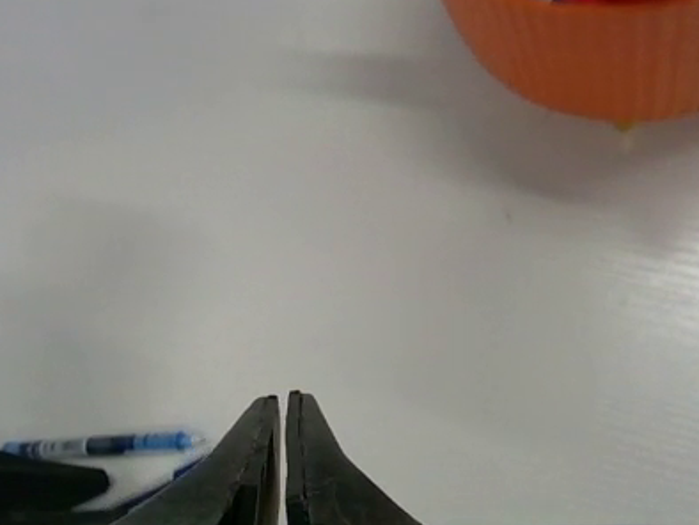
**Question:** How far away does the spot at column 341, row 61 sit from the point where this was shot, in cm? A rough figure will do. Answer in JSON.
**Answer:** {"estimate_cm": 33}

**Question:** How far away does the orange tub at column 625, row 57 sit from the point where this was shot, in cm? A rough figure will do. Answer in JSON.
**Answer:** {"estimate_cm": 21}

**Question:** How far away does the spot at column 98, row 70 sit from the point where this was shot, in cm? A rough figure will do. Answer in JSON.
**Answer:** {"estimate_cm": 39}

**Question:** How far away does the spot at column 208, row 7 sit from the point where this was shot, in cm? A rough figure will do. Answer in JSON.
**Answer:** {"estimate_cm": 37}

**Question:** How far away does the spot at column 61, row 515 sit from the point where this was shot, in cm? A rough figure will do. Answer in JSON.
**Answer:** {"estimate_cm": 28}

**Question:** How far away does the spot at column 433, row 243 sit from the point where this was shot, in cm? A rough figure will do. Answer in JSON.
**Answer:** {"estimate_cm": 29}

